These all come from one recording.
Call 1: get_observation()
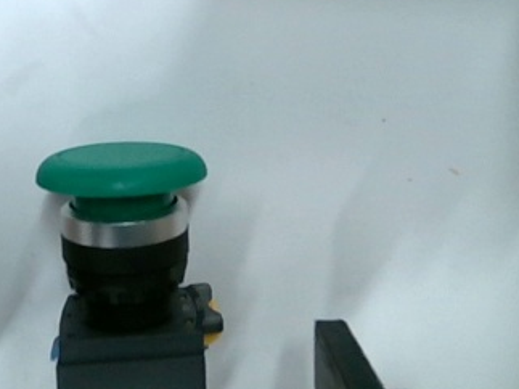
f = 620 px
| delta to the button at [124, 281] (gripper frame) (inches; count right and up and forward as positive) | 0.0, 1.0, -1.1 |
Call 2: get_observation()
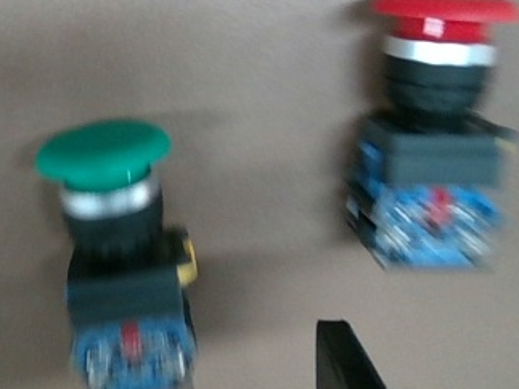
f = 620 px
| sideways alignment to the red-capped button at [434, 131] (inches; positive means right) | 3.4 |
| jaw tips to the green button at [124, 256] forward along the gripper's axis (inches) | 0.7 |
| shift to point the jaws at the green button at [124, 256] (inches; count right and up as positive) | -0.1, 0.6 |
